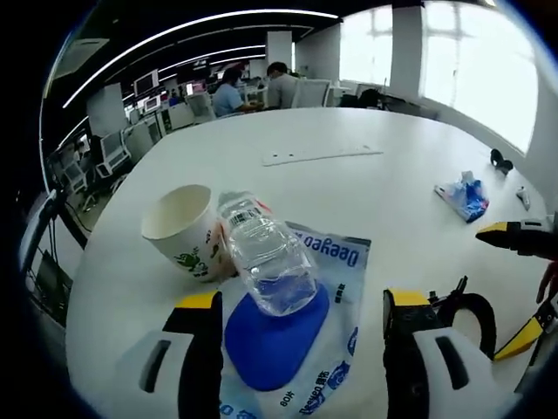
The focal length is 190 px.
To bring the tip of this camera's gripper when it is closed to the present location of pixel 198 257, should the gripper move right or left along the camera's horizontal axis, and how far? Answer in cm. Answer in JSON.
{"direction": "left", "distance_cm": 8.3}

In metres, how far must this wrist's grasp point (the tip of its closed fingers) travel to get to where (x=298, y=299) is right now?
0.016

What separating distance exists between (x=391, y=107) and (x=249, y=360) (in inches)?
111.11

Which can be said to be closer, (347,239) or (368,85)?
(347,239)

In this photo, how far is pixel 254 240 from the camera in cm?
13.8

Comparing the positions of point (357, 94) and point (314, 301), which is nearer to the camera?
point (314, 301)

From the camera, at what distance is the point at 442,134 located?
26.56 inches

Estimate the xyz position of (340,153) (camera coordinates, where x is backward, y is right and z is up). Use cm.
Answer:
(-38.8, 9.7, 13.9)

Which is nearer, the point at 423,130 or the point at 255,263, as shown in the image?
the point at 255,263

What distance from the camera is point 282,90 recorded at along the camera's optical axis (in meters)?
1.528

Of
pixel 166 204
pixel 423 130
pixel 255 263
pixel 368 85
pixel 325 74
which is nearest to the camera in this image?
pixel 255 263

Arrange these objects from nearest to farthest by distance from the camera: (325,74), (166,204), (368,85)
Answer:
(166,204), (368,85), (325,74)

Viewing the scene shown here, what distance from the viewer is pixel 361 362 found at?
0.111 meters

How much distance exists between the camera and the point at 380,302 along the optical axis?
0.496 ft

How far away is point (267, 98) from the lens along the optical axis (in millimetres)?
1693

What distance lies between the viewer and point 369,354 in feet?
0.377

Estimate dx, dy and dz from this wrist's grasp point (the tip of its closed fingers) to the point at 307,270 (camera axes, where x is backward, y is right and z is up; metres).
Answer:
(-0.005, 0.010, 0.011)

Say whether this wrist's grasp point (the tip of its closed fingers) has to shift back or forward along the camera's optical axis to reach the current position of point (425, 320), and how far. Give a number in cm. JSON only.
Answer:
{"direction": "back", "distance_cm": 6.2}

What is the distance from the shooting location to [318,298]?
148mm

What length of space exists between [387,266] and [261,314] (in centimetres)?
13.8

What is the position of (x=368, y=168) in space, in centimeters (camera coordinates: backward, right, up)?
(-33.8, 14.0, 9.2)

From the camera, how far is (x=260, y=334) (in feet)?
0.405

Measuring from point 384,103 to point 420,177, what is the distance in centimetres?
249.9

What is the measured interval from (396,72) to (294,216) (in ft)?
10.562

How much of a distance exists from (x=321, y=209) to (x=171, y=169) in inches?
15.05

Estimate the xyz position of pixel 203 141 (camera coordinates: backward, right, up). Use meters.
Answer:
(-0.500, -0.298, 0.234)

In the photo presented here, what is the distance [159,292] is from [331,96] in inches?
118.94
